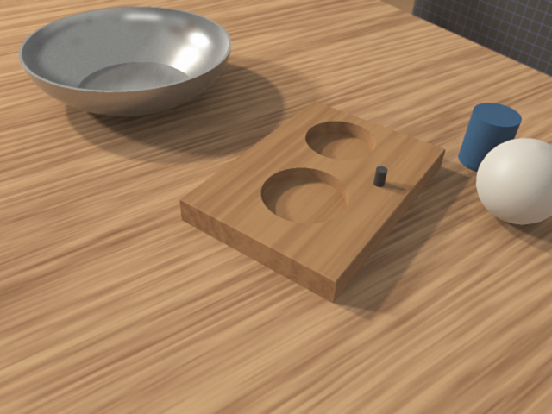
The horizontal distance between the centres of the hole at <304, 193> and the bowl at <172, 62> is 16 centimetres.
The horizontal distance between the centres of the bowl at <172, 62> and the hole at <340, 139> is 14 centimetres.
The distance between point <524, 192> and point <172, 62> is 24 centimetres.
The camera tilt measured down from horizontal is 41 degrees.
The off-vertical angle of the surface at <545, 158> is 68 degrees.
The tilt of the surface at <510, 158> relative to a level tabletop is 39 degrees.
